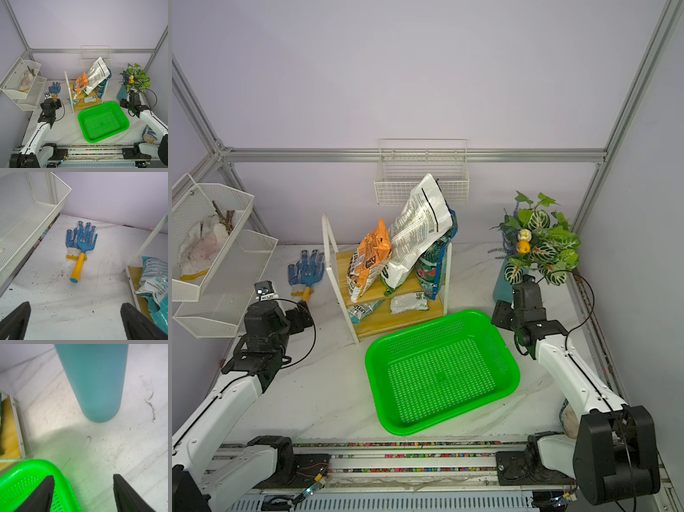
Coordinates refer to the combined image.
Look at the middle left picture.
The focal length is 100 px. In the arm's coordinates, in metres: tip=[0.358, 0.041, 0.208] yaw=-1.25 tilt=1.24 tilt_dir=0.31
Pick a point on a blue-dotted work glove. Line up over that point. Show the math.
Blue-dotted work glove: pixel (72, 239)
Going straight down, the gripper lands at: (76, 333)
Gap right in the image ~ -0.017 m
Gap up in the image ~ 0.292 m
Image right, in the arm's axes = (cos(yaw), sin(yaw)) = (cos(-1.25), sin(-1.25)) = (0.315, -0.949)
Image up, in the arm's axes = (-sin(yaw), cos(yaw)) = (0.949, 0.315)
Move = gap right * image right + gap up * image up = -0.017 * (0.315, -0.949) + 0.292 * (0.949, 0.315) = (0.272, 0.108) m
Target = tip + move = (0.358, 0.041) + (0.272, 0.108) = (0.630, 0.149) m
Distance to move = sqrt(0.272**2 + 0.108**2) = 0.293 m
Lined up already (within 0.02 m)? 0.293 >= 0.02, so no
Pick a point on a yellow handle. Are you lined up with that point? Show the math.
Yellow handle: pixel (79, 264)
Going straight down, the gripper lands at: (76, 333)
Gap right in the image ~ 0.008 m
Gap up in the image ~ 0.163 m
Image right, in the arm's axes = (cos(yaw), sin(yaw)) = (cos(-1.25), sin(-1.25)) = (0.315, -0.949)
Image up, in the arm's axes = (-sin(yaw), cos(yaw)) = (0.949, 0.315)
Move = gap right * image right + gap up * image up = 0.008 * (0.315, -0.949) + 0.163 * (0.949, 0.315) = (0.157, 0.044) m
Target = tip + move = (0.358, 0.041) + (0.157, 0.044) = (0.515, 0.085) m
Distance to move = sqrt(0.157**2 + 0.044**2) = 0.163 m
Lined up (within 0.02 m)? 0.163 >= 0.02, so no
